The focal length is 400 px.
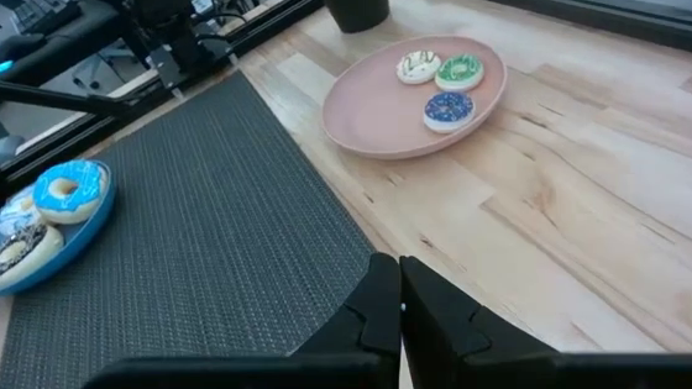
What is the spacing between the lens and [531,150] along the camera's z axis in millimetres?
340

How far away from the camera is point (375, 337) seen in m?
0.062

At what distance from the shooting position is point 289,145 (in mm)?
466

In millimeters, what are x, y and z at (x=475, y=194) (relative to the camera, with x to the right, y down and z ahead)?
(107, 0, 329)

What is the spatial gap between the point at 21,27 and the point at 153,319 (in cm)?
97.7

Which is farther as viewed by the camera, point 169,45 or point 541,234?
point 169,45

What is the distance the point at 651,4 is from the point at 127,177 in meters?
0.640

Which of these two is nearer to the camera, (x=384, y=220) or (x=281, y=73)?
(x=384, y=220)

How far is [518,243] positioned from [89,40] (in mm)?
1040

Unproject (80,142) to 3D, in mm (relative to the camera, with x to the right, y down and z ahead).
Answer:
(-417, -81, 643)

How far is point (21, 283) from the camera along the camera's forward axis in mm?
427

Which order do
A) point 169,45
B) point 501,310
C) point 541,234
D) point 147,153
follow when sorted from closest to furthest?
1. point 501,310
2. point 541,234
3. point 147,153
4. point 169,45

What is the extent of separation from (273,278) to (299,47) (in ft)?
1.361

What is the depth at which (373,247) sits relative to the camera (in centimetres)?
32.9

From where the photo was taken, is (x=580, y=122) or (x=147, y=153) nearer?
(x=580, y=122)

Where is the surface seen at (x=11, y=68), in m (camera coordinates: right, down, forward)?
(-0.728, -0.274, 0.897)

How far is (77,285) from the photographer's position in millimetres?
429

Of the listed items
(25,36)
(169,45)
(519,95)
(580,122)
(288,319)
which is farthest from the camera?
(25,36)

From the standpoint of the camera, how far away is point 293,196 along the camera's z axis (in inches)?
15.96

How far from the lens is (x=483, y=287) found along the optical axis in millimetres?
274

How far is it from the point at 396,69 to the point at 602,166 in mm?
254

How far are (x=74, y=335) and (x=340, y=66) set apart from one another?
0.430 m

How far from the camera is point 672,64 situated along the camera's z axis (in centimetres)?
34.7
